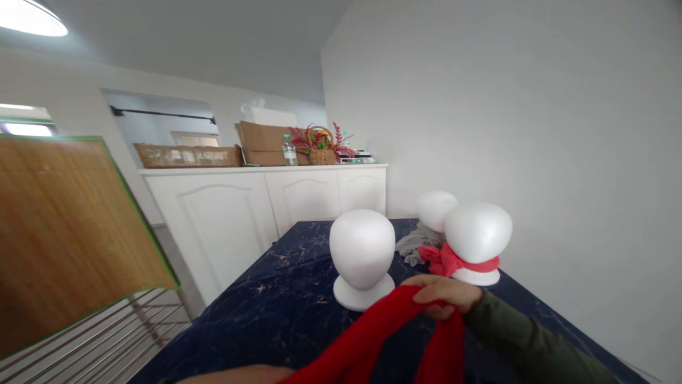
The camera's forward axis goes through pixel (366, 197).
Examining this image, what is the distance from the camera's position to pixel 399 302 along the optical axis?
22.4 cm

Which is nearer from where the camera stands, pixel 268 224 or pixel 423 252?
pixel 423 252

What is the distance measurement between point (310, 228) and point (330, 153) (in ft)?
1.85

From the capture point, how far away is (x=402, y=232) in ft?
2.67

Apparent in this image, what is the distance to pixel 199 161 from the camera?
2.397 ft

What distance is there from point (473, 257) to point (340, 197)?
874mm

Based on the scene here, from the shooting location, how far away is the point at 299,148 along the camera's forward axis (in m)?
1.01

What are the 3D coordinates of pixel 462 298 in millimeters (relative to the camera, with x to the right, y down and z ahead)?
(132, 184, 230)

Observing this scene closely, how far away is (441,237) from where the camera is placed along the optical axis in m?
0.61

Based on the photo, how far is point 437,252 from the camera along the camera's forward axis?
1.688 ft

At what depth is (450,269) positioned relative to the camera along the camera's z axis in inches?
17.83

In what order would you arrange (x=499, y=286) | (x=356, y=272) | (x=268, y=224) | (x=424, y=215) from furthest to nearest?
(x=268, y=224)
(x=424, y=215)
(x=499, y=286)
(x=356, y=272)

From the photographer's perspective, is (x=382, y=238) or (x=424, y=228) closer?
(x=382, y=238)

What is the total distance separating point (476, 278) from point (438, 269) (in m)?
0.11

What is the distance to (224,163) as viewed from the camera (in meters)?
0.76

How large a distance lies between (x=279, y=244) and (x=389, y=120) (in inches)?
81.05

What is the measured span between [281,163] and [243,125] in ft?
0.91

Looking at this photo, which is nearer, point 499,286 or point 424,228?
point 499,286

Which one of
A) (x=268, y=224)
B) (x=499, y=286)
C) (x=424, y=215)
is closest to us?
(x=499, y=286)

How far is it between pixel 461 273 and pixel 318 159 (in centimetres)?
91.8

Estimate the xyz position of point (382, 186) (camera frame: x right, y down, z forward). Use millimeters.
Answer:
(123, -115, 1319)

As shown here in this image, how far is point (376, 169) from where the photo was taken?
121.1 cm

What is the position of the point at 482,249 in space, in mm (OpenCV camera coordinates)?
(298, 178, 429)
